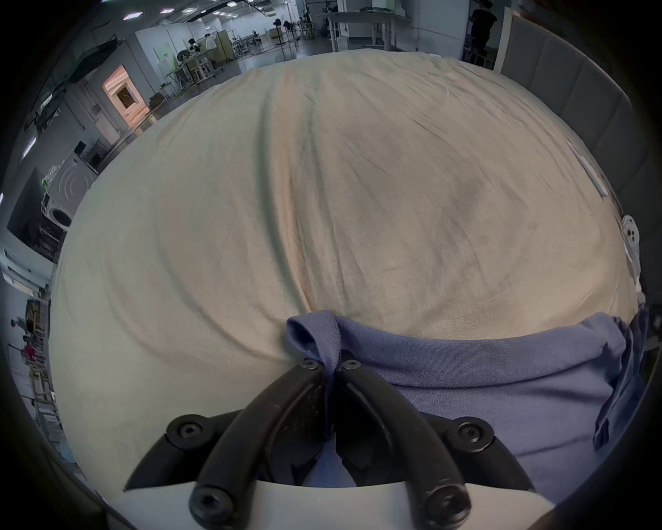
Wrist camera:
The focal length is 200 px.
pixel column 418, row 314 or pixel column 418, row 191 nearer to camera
Between pixel column 418, row 314 and pixel column 418, row 191, the lens is nearest to pixel column 418, row 314.
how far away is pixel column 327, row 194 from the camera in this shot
Looking through the camera, pixel column 327, row 194 is about 13cm away.
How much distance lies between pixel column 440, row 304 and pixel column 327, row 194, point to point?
The segment joining pixel column 440, row 304 and pixel column 327, row 194 has a length of 10cm.
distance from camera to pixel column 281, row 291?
The image puts pixel column 281, row 291 at a depth of 11cm.
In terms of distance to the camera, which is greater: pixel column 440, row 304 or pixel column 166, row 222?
Between pixel column 440, row 304 and pixel column 166, row 222, the more distant from the lens is pixel column 166, row 222.
